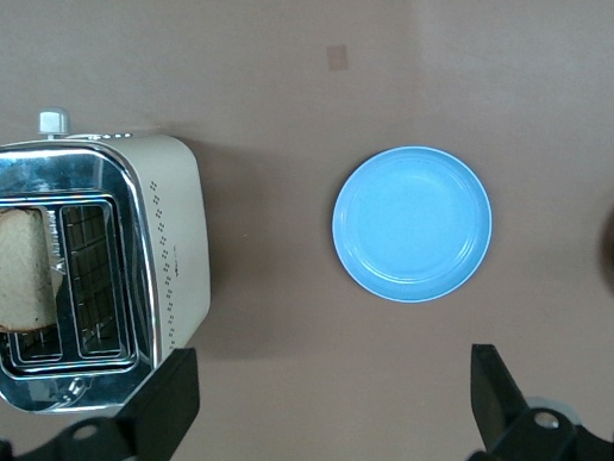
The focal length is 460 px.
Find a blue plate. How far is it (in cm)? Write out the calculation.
Position in the image: (412, 228)
Opposite edges: (332, 224), (490, 224)
Span in the image = 490 - 332 = 158 px
Real span: about 19.8 cm
Depth = focal length * real span / span in the image = 460 * 19.8 / 158 = 57.6 cm
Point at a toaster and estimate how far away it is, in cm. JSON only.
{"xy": [118, 201], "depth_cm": 39.5}
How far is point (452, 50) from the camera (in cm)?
56.8
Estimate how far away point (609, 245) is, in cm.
61.2
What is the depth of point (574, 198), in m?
0.601
